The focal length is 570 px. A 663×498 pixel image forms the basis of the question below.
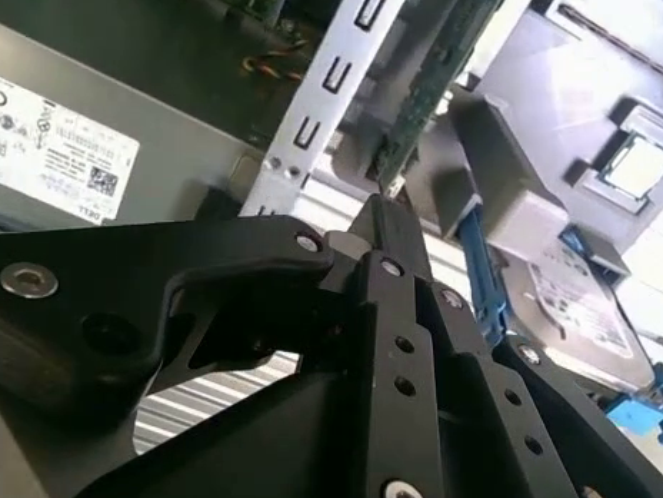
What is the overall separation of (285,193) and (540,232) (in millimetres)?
111

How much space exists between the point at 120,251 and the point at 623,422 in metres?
0.270

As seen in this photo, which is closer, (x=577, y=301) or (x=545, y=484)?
(x=545, y=484)

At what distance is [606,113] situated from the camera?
1.115 feet

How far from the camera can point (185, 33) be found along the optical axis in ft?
0.890

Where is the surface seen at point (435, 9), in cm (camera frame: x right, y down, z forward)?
(6.0, -13.9, 32.2)

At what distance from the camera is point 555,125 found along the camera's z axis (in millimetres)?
347

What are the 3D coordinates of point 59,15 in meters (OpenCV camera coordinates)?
(-0.104, -0.090, 0.221)

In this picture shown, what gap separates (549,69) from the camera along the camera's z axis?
1.080ft

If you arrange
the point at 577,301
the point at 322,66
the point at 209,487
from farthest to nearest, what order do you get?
the point at 577,301 > the point at 322,66 > the point at 209,487

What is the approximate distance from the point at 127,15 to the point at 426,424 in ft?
0.796

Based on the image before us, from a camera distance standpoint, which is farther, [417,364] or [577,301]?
[577,301]

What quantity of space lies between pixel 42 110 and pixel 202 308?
0.498 ft

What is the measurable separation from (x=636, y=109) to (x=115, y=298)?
341mm

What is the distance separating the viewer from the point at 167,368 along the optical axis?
9.4cm

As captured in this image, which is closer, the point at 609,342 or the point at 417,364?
the point at 417,364

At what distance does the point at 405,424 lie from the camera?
7.4 cm

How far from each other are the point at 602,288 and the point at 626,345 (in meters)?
0.054

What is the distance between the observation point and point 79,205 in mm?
229

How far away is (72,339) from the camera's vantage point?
0.225ft

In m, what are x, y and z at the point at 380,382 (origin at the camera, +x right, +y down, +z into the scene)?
(0.007, 0.019, 0.080)

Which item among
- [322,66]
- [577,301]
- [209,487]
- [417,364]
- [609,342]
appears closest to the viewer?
[209,487]

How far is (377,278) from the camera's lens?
112 millimetres
